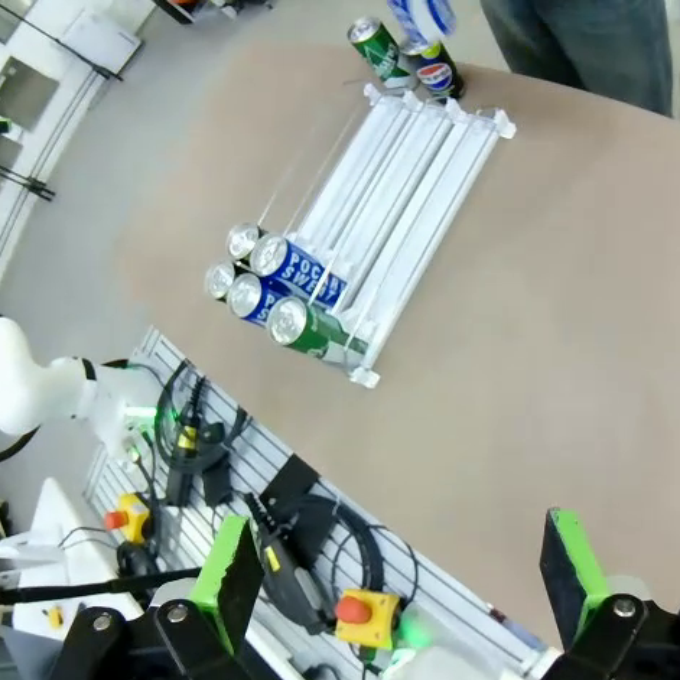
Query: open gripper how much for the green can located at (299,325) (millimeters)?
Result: about 46 mm
